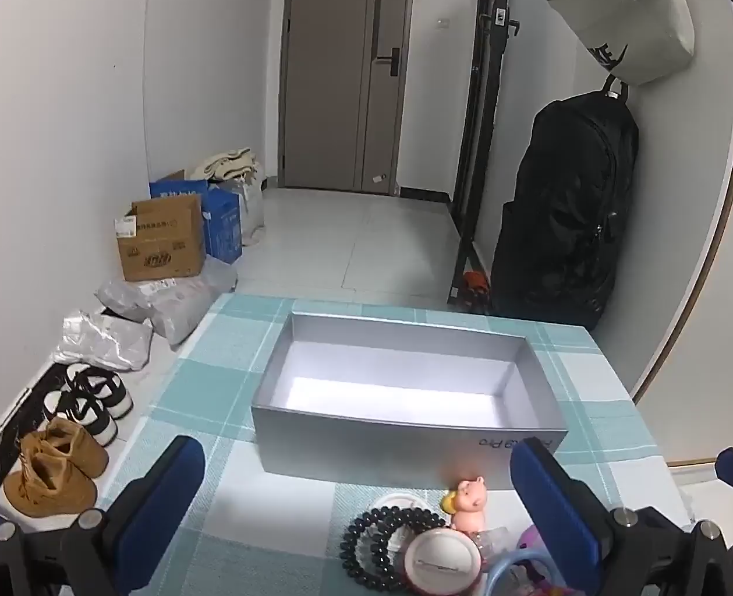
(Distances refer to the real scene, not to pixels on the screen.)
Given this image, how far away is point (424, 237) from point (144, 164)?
1361 mm

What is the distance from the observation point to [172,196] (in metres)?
1.12

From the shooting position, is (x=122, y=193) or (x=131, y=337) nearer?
(x=131, y=337)

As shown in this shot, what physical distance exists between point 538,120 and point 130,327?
1.11 meters

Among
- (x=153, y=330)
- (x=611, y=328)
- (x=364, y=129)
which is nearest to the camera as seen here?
(x=611, y=328)

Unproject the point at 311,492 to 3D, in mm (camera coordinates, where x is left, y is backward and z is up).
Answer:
(34, -196, -119)

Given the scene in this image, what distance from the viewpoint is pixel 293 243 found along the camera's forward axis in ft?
5.36

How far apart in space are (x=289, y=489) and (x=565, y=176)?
530 millimetres

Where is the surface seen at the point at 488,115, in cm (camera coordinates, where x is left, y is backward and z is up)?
(-34.7, -89.3, 53.3)

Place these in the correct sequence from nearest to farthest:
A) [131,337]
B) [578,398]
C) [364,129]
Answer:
1. [578,398]
2. [131,337]
3. [364,129]

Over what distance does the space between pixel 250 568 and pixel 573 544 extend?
0.17 metres

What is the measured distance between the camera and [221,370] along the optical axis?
11.14 inches

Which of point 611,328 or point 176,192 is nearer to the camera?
point 611,328

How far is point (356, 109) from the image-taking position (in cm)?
223.4

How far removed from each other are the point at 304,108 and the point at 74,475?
2455 mm

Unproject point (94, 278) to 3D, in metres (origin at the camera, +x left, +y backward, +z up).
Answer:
(0.846, -0.884, 0.089)

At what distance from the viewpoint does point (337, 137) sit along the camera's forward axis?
2.35m

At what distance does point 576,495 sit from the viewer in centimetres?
6.9

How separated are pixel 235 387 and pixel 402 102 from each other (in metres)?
2.40

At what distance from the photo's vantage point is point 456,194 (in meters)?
2.29

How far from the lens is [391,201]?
94.46 inches

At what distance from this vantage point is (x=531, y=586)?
131 millimetres
